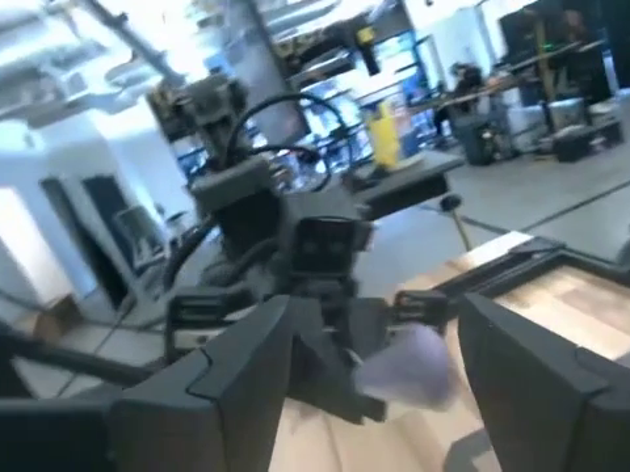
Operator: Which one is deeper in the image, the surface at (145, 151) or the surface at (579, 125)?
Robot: The surface at (145, 151)
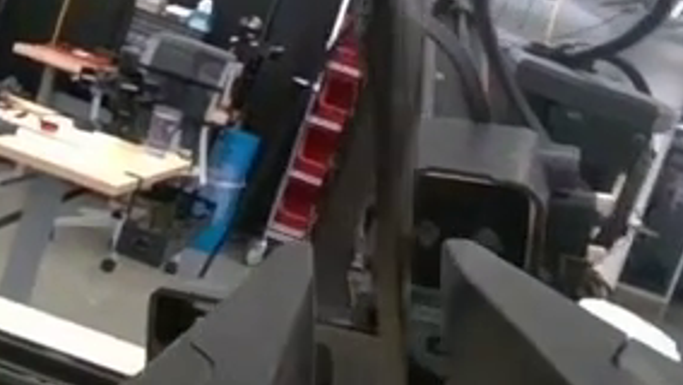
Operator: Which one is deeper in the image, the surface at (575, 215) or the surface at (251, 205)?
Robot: The surface at (251, 205)
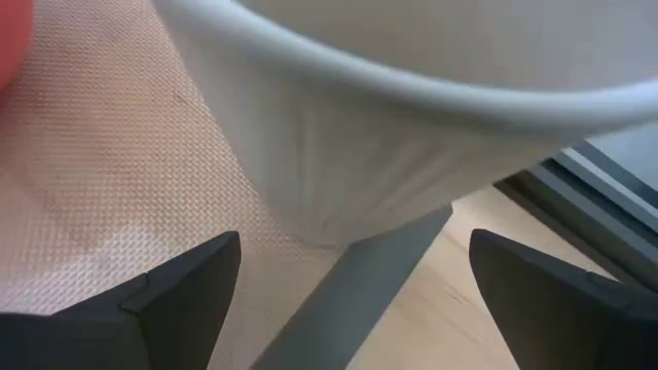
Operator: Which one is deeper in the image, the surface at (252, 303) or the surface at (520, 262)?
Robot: The surface at (252, 303)
